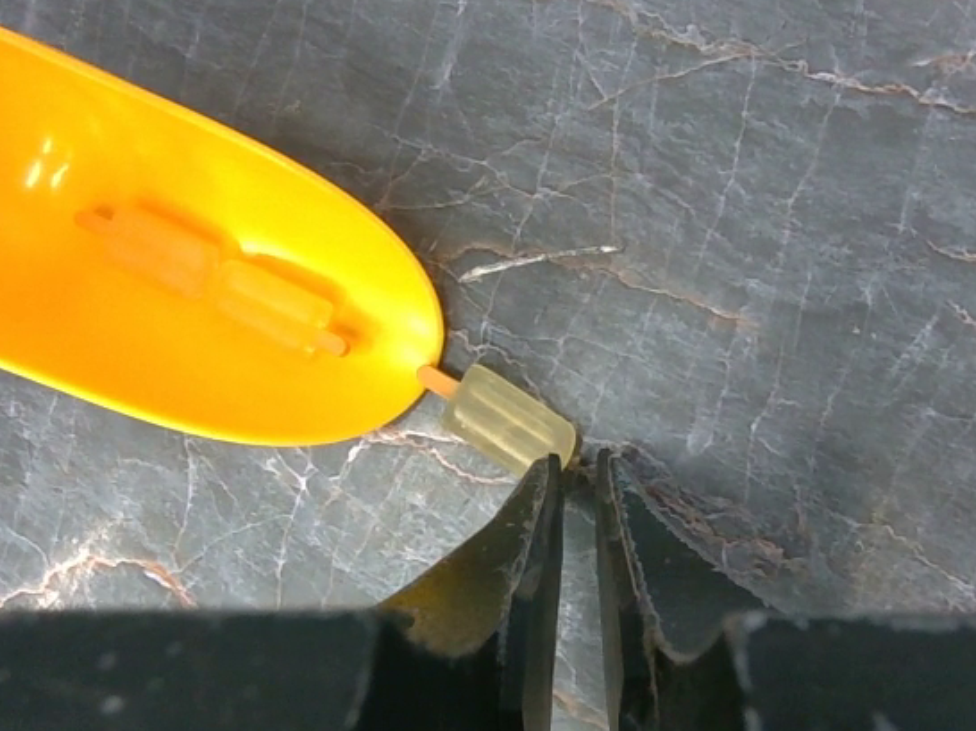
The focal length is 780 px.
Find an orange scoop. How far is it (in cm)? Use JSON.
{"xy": [75, 236], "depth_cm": 16.2}
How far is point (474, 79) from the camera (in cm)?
16.0
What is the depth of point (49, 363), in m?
0.147
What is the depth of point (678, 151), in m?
0.150
